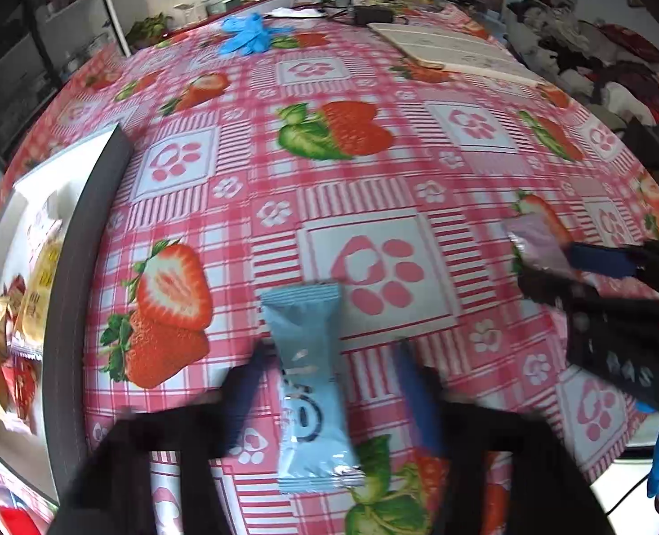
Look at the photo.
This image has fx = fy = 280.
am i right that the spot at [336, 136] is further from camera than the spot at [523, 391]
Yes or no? Yes.
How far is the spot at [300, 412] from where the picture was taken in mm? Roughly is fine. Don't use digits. Ninety-nine millimetres.
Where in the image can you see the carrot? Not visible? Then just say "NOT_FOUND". NOT_FOUND
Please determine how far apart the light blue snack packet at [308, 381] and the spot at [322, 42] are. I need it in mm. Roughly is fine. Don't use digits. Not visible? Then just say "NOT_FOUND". Three hundred ninety-four millimetres.
